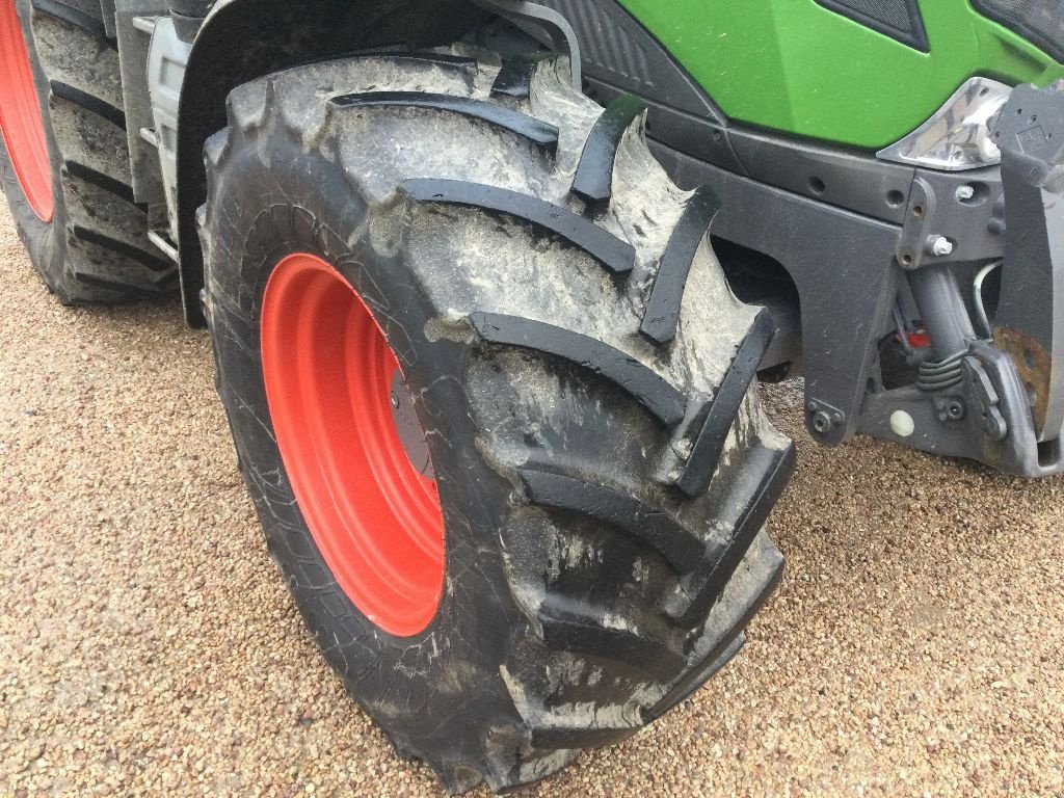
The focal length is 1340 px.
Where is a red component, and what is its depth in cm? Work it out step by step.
Location: (350, 446)
Endpoints: (290, 258), (410, 634)
Apparent size = √((410 − 290)² + (634 − 258)²) = 395 px
True size ≈ 77.9 cm
Depth = focal length × true size ÷ apparent size = 1340 × 77.9 ÷ 395 = 264.3 cm
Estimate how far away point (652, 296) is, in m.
1.908
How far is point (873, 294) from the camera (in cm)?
217.5
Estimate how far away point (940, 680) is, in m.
2.664
